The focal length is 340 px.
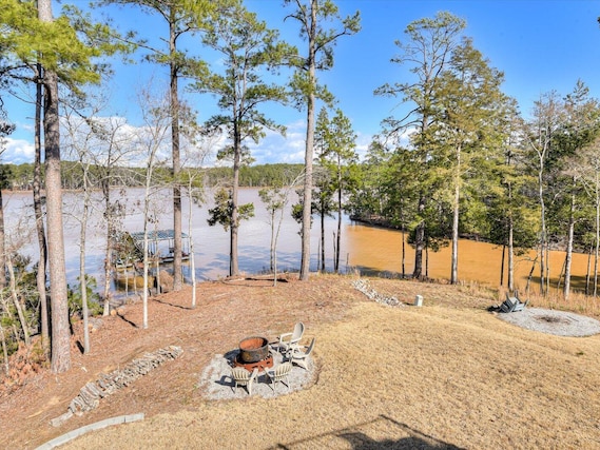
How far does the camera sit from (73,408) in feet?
23.3

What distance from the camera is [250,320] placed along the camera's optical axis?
1092 centimetres

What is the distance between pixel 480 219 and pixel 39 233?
1989 cm

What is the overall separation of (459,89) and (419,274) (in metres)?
9.19

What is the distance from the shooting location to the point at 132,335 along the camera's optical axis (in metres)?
11.2

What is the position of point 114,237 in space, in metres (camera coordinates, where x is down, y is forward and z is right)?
(0.46, 12.59, -6.86)

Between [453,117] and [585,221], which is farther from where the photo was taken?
[585,221]

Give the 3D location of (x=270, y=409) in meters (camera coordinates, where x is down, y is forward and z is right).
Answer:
(3.47, 6.37, -0.56)

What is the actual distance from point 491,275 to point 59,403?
2497 centimetres

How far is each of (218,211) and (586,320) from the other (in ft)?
56.1

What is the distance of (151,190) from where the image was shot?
12.3 meters

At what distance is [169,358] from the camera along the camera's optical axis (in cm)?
859

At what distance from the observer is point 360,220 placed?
171 feet

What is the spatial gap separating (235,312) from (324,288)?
401cm

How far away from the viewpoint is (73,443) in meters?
5.82

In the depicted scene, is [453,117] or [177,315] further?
[453,117]

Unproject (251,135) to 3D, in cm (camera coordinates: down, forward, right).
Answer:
(-438, 1656, -237)

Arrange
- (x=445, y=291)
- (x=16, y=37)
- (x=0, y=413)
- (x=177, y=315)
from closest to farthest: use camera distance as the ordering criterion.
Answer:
(x=16, y=37) → (x=0, y=413) → (x=177, y=315) → (x=445, y=291)

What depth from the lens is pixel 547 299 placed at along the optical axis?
1321 cm

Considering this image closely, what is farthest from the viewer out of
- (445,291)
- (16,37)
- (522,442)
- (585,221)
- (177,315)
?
(585,221)

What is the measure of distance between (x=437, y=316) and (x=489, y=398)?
4.89 m

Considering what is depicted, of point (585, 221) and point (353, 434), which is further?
point (585, 221)

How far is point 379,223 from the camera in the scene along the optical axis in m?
48.4
